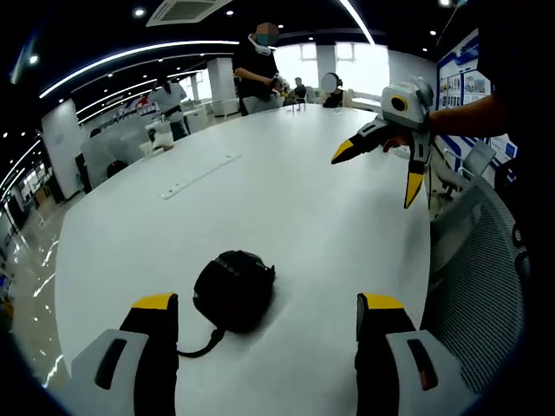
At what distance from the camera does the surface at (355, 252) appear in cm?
I'd say 26.8cm.

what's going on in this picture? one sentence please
a wide-angle view over a big white table in an office-like room, with a few items on it, people in the background and someone at the right holding a gripper with yellow tips.

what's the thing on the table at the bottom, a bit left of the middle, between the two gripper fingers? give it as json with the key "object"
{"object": "black pouch-like item with a cord"}

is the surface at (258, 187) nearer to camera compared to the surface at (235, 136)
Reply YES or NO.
YES

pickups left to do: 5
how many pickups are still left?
there are 5 pickups left to do.

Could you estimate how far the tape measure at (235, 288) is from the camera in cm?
Depth: 15.5cm.

